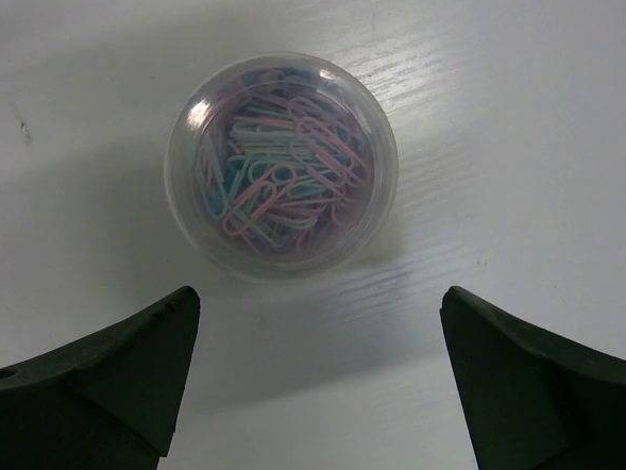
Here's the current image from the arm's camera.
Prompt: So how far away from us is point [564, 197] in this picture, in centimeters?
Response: 17.3

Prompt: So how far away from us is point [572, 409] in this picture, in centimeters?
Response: 7.0

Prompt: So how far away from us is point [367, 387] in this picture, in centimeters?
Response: 19.0

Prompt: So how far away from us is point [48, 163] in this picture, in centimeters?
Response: 14.7

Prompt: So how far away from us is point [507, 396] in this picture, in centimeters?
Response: 9.5

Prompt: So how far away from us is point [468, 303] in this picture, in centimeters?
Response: 12.1

